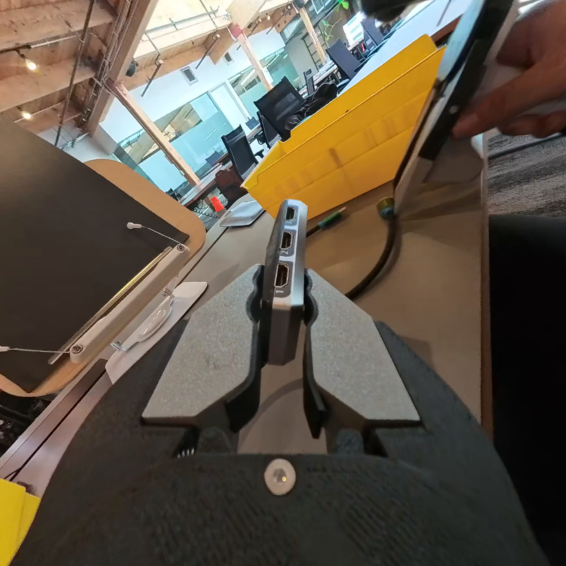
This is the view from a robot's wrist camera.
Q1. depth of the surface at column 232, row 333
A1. About 8.8 cm

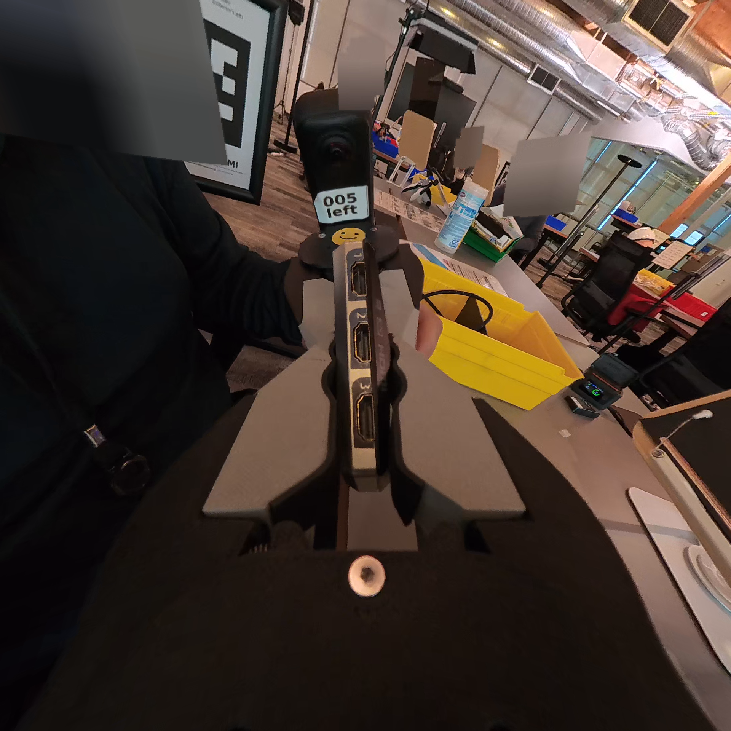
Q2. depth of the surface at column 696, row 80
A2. About 360.9 cm

